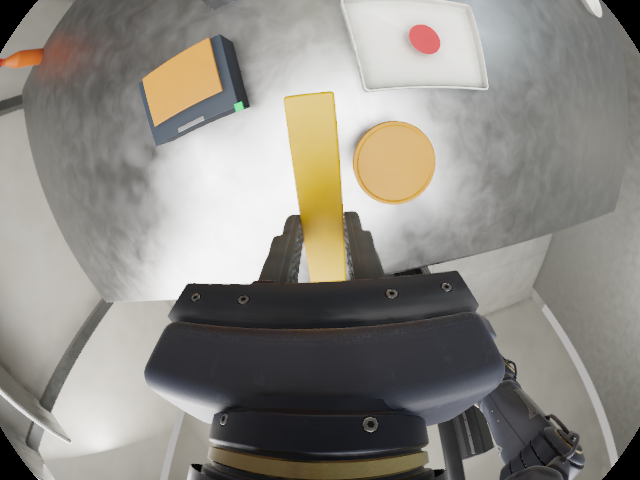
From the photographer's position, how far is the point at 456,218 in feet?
1.254

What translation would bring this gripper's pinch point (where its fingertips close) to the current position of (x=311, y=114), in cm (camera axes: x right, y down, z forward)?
(-0.7, -6.2, -4.8)

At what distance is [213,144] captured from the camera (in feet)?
1.051

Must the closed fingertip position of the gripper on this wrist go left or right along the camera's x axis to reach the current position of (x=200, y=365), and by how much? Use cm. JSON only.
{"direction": "left", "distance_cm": 3.6}

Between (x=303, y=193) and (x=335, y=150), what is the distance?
0.114 ft

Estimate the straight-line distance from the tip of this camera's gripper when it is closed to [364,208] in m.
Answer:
0.233

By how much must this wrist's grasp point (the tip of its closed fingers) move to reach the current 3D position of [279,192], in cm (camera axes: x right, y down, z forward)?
(-7.1, -6.9, 20.4)

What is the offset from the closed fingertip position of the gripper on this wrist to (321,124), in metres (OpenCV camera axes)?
(-0.001, -0.056, -0.045)

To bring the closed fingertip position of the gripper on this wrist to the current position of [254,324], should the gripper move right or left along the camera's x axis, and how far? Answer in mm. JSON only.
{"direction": "left", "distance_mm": 22}

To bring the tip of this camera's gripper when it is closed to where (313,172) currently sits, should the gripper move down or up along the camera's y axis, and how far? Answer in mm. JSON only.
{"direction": "up", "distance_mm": 31}

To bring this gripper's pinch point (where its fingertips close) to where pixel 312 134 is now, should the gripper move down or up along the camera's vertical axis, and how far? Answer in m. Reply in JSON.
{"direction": "up", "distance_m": 0.051}

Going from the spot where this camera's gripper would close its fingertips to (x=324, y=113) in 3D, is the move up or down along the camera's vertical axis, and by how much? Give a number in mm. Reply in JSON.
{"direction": "up", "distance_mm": 62}

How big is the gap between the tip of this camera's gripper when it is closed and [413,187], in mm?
209

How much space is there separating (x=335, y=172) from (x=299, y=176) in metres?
0.023

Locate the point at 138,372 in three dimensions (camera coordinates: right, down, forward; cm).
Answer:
(-153.8, 112.3, 120.6)

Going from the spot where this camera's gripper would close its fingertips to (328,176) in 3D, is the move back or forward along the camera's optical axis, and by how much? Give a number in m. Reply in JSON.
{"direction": "back", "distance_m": 0.027}

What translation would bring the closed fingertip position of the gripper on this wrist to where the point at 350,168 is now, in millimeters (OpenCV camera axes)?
(46, -103, 179)

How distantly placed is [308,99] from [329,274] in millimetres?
129

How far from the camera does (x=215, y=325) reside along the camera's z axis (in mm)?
65

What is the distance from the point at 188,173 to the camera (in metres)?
0.346
